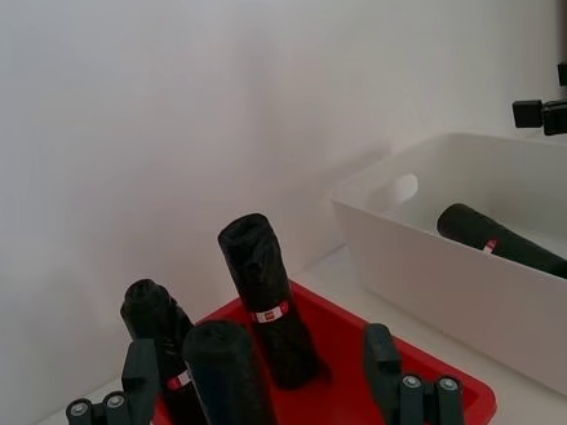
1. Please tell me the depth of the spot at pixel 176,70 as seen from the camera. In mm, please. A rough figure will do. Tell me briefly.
Estimated at 500 millimetres.
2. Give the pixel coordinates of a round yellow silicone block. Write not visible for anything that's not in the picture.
not visible
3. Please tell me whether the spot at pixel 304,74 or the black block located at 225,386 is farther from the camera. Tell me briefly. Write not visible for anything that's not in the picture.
It's the spot at pixel 304,74.
